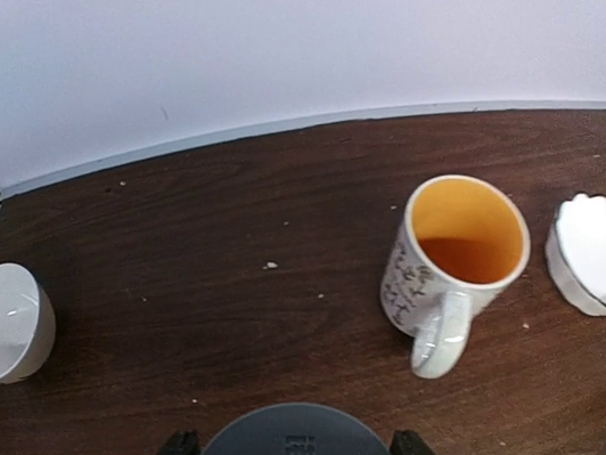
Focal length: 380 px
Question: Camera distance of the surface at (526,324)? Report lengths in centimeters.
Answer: 32

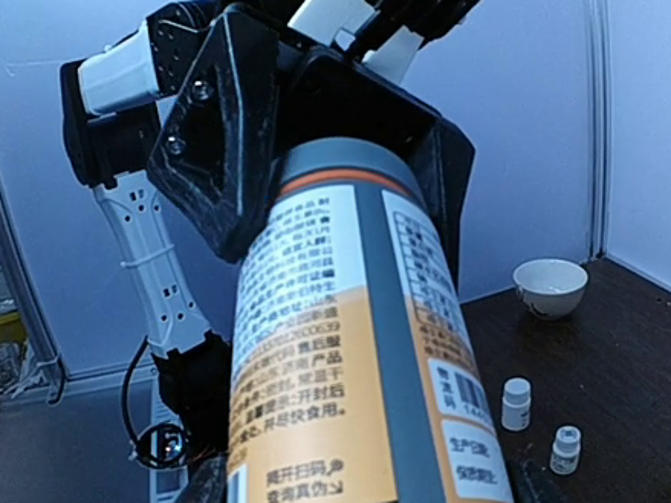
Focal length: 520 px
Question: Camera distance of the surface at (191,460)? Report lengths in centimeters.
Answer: 57

